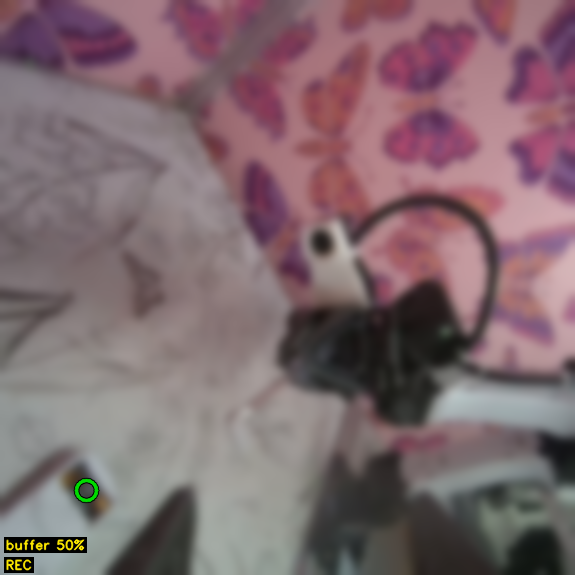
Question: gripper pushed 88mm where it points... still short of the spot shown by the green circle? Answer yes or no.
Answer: Yes.

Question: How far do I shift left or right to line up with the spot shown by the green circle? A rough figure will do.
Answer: Left: 182mm.

